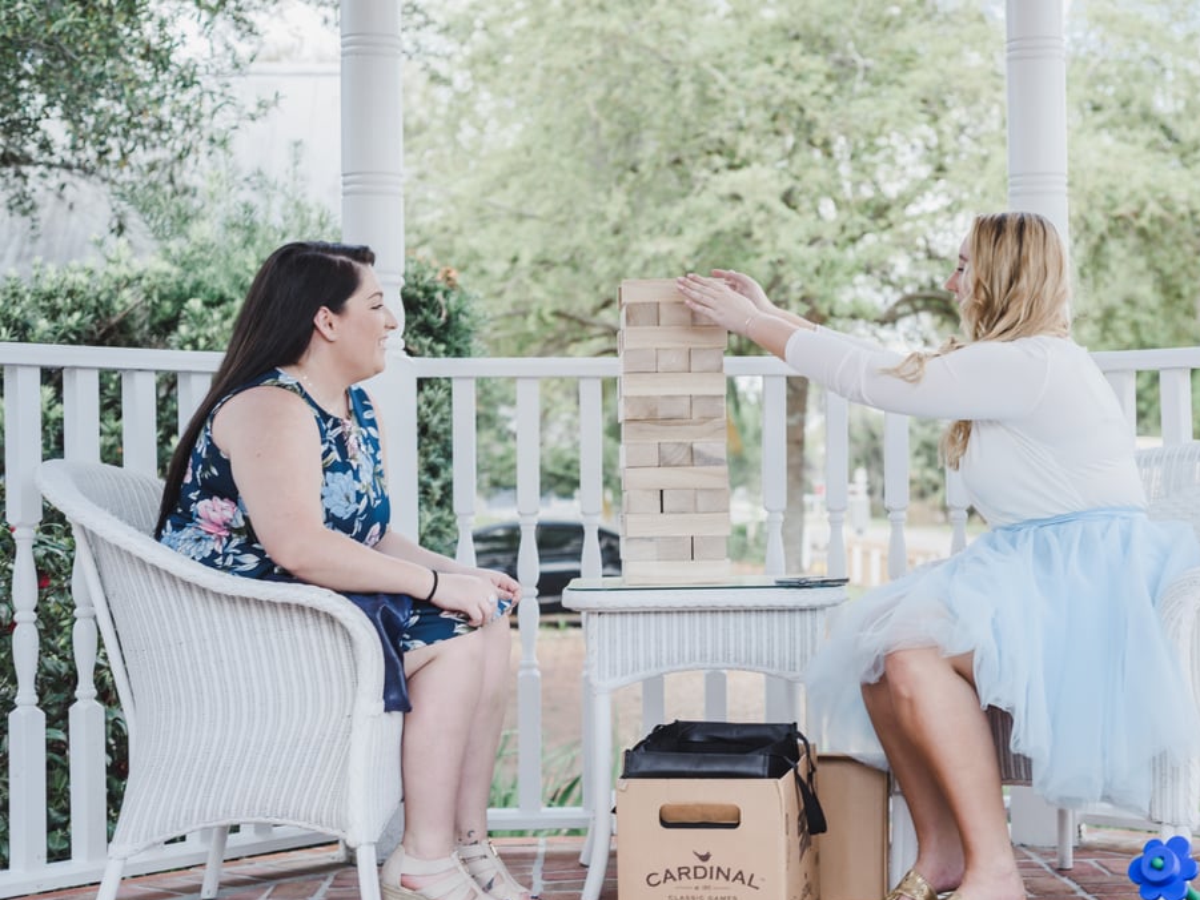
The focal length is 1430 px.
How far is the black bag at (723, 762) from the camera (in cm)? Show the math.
Edges: (623, 762), (826, 823)
Real span ≈ 36.2 cm
Apparent span = √((826 - 623)² + (823 - 762)²) = 212 px
Depth = focal length · real span / apparent span = 1430 · 36.2 / 212 = 244.2 cm
